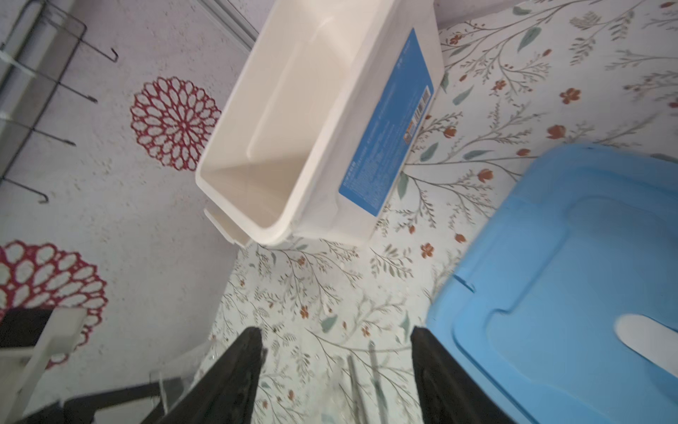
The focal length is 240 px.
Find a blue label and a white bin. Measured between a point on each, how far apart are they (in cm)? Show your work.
Blue label: pixel (380, 155), depth ≈ 28.0 cm
White bin: pixel (302, 77), depth ≈ 39.4 cm
Gap across the image ≈ 18.0 cm
Depth gap = 39.4 − 28.0 = 11.4 cm
Distance = √(gap across the image² + depth gap²) = √(18.0² + 11.4²) = 21.3 cm
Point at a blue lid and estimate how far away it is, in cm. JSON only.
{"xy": [570, 261], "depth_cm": 20.5}
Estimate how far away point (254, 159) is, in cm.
38.4
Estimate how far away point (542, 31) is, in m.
0.28
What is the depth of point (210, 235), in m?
0.55
